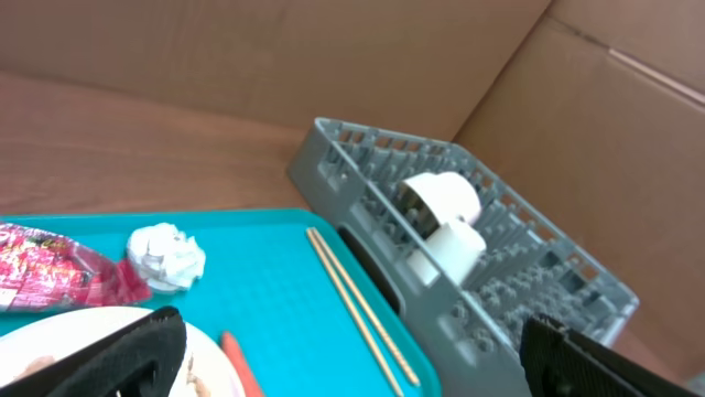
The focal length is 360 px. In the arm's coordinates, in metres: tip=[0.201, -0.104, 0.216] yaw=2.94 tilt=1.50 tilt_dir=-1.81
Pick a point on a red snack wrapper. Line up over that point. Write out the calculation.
Red snack wrapper: pixel (57, 276)
Going straight down, the gripper lands: below the picture
Offset right in the picture ≈ -0.151 m
Offset up in the picture ≈ 0.146 m
Picture right, in the arm's axes = (cos(yaw), sin(yaw)) = (cos(2.94), sin(2.94)) = (-0.980, 0.200)
Picture up, in the arm's axes = (-sin(yaw), cos(yaw)) = (-0.200, -0.980)
Move = offset right × picture right + offset up × picture up = -0.151 × (-0.980, 0.200) + 0.146 × (-0.200, -0.980) = (0.119, -0.173) m
Goal = tip + move = (0.201, -0.104) + (0.119, -0.173) = (0.320, -0.277) m
Length of the move = √(0.119² + (-0.173)²) = 0.210 m
Lined up to begin with (within 0.02 m)? 0.210 ≥ 0.02, so no
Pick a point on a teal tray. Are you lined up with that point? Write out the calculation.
Teal tray: pixel (262, 297)
Going straight down, the gripper lands: below the picture
Offset right in the picture ≈ 0.013 m
Offset up in the picture ≈ 0.210 m
Picture right, in the arm's axes = (cos(yaw), sin(yaw)) = (cos(2.94), sin(2.94)) = (-0.980, 0.200)
Picture up, in the arm's axes = (-sin(yaw), cos(yaw)) = (-0.200, -0.980)
Move = offset right × picture right + offset up × picture up = 0.013 × (-0.980, 0.200) + 0.210 × (-0.200, -0.980) = (-0.055, -0.203) m
Goal = tip + move = (0.201, -0.104) + (-0.055, -0.203) = (0.146, -0.307) m
Length of the move = √((-0.055)² + (-0.203)²) = 0.210 m
Lined up (within 0.02 m)? 0.210 ≥ 0.02, so no
